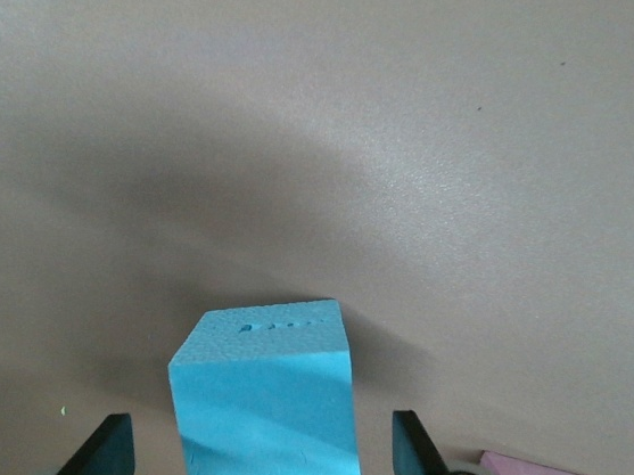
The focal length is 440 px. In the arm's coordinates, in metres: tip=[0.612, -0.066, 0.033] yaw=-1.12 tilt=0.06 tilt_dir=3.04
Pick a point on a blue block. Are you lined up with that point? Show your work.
Blue block: pixel (261, 374)
Spot straight below the gripper: (263, 417)
Offset right in the image ≈ 0.002 m
Offset up in the image ≈ 0.027 m
Image right, in the arm's axes = (cos(yaw), sin(yaw)) = (cos(-1.12), sin(-1.12)) = (0.436, -0.900)
Image up, in the arm's axes = (-sin(yaw), cos(yaw)) = (0.900, 0.436)
Move = offset right * image right + offset up * image up = 0.002 * (0.436, -0.900) + 0.027 * (0.900, 0.436) = (0.025, 0.010) m
New position = tip + move = (0.612, -0.066) + (0.025, 0.010) = (0.637, -0.056) m
Length of the move = sqrt(0.025^2 + 0.010^2) = 0.027 m
Lined up (within 0.02 m)? 0.027 >= 0.02, so no
